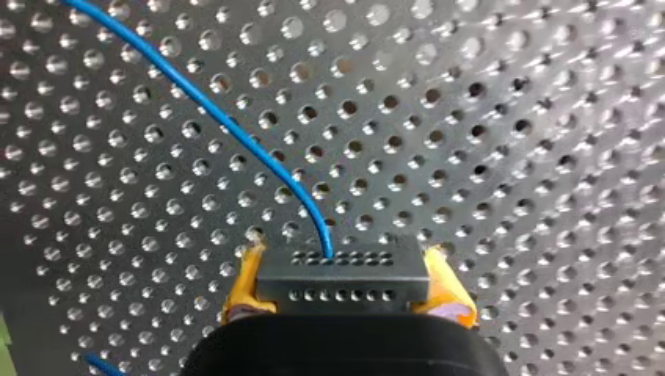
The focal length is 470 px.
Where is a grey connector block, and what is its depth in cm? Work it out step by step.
Pixel: (370, 281)
Opposite edges: (258, 274), (427, 274)
Span in pixels = 427 − 258 = 169 px
Real span ≈ 4.0 cm
Depth = focal length × real span / span in pixels = 470 × 4.0 / 169 = 11.1 cm
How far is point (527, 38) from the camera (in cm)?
21.3
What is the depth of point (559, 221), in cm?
24.0
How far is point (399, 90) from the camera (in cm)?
22.4
